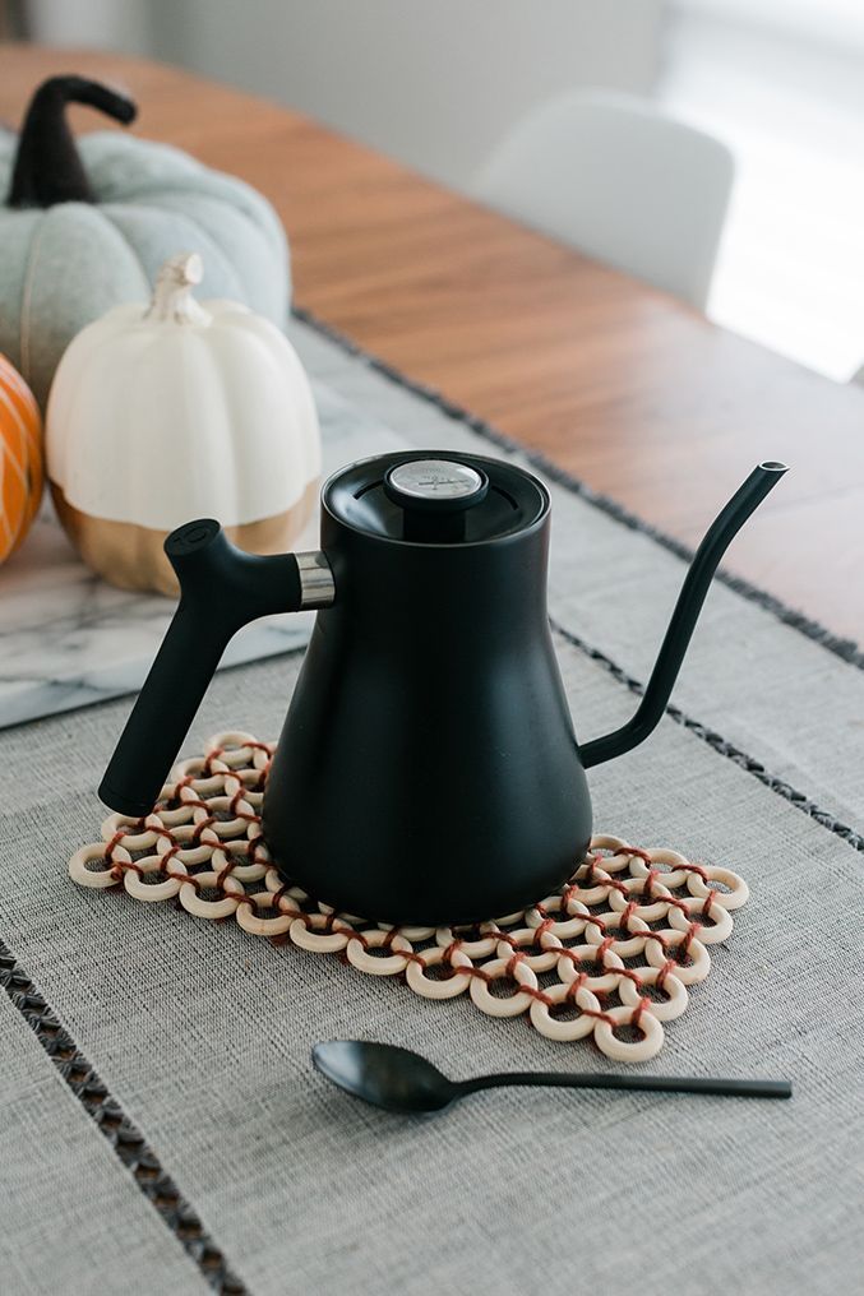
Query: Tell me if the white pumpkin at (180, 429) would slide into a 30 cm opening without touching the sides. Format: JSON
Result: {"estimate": true}
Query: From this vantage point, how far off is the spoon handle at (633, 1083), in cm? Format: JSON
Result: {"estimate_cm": 85}
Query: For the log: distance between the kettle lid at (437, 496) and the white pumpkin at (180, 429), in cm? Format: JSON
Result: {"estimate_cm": 28}
